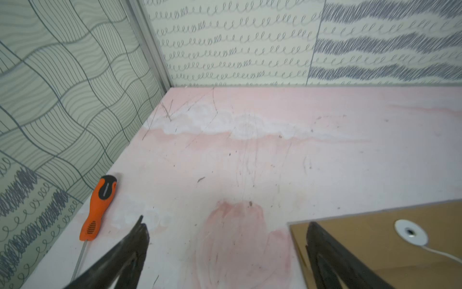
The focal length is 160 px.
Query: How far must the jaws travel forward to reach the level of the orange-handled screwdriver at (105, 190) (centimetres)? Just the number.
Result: 11.8
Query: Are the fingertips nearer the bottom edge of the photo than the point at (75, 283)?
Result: No.
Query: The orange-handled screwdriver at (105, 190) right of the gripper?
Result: No.
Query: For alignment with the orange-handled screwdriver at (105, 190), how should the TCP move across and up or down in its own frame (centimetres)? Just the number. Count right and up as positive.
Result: (-17.9, -7.9)
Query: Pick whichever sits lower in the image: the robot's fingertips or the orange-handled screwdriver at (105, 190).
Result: The robot's fingertips.
